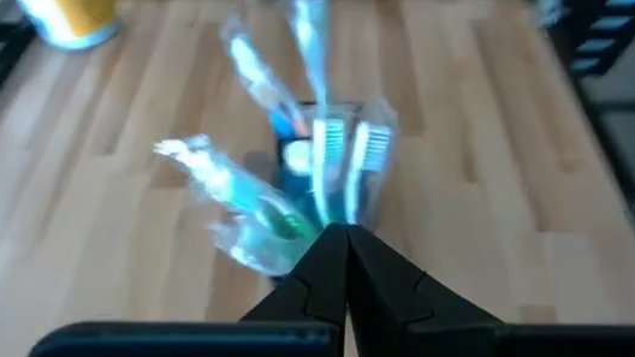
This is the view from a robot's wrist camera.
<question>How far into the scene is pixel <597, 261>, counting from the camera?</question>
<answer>Its depth is about 36.8 centimeters.</answer>
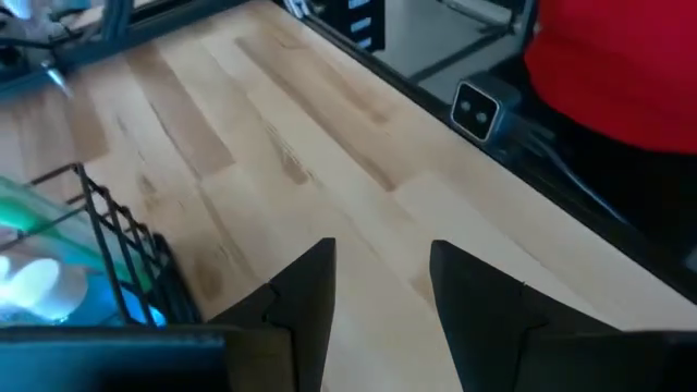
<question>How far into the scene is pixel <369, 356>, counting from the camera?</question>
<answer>Its depth is about 22.7 centimeters.</answer>
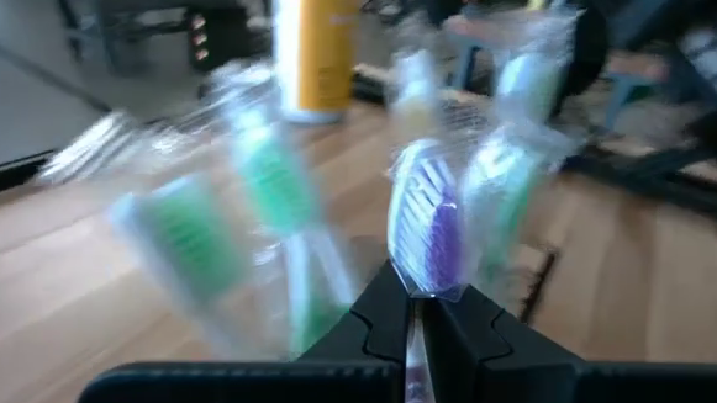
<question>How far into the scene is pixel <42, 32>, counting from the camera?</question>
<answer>Its depth is about 377.0 centimeters.</answer>
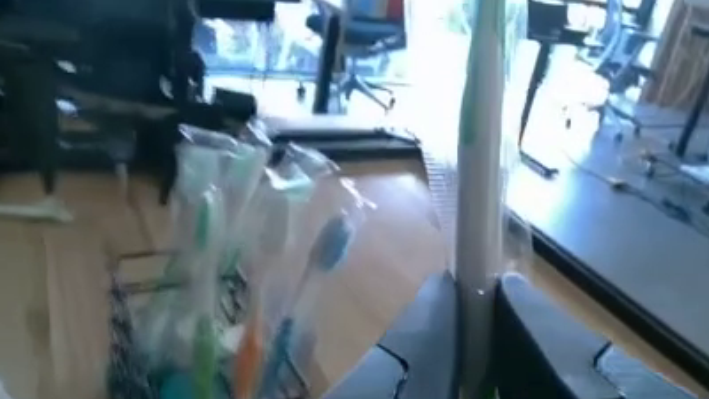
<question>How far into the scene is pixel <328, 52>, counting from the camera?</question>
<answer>Its depth is about 279.8 centimeters.</answer>
